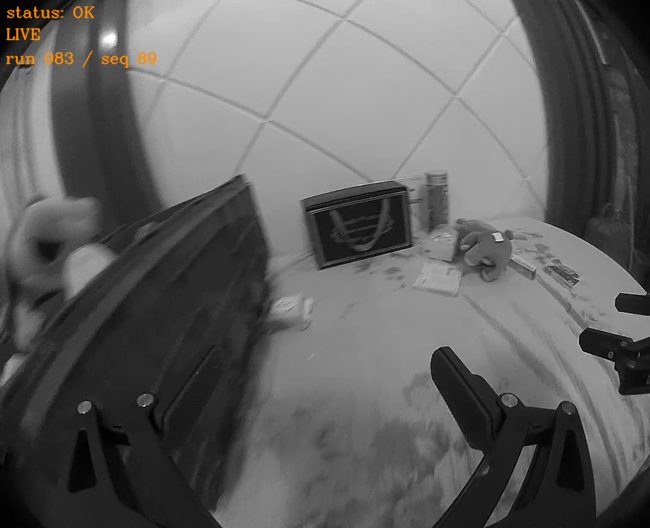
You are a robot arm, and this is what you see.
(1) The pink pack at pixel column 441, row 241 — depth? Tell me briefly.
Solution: 57.2 centimeters, roughly.
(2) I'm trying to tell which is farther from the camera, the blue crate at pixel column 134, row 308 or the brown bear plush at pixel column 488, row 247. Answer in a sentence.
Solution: The brown bear plush is farther.
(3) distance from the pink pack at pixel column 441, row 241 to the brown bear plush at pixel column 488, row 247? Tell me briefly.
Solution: About 14.3 centimeters.
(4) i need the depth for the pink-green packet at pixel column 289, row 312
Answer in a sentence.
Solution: That's 49.3 centimeters.
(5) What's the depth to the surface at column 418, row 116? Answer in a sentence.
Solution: The surface at column 418, row 116 sits about 60.9 centimeters away.
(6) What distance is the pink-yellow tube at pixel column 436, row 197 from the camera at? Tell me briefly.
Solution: Around 62.9 centimeters.
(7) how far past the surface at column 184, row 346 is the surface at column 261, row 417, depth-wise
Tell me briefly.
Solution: Approximately 13.7 centimeters.
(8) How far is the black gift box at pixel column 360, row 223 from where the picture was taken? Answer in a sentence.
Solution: Its depth is about 63.4 centimeters.
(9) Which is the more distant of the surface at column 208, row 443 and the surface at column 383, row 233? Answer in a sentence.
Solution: The surface at column 383, row 233 is deeper.
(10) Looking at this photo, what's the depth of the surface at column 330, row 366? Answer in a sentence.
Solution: I'd say 40.8 centimeters.
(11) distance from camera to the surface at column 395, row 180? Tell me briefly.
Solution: Estimated at 72.1 centimeters.
